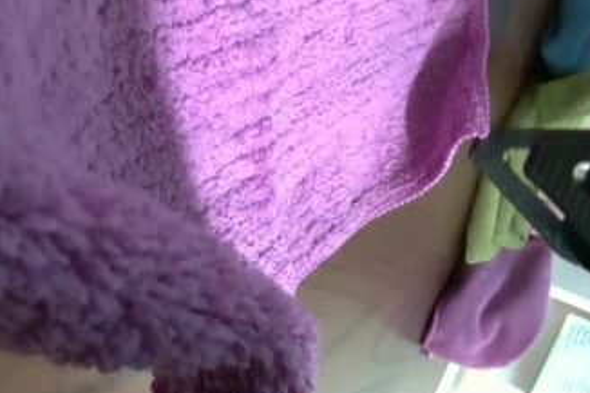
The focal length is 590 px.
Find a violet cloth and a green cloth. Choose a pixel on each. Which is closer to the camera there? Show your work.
Violet cloth: at (489, 317), depth ~ 53.4 cm
Green cloth: at (567, 102), depth ~ 45.4 cm
Depths: 45.4 < 53.4
Closer: green cloth
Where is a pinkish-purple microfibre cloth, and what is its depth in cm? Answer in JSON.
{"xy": [123, 100], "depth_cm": 10.4}
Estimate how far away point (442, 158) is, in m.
0.23
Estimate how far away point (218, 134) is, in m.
0.13
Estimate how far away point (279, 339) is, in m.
0.09
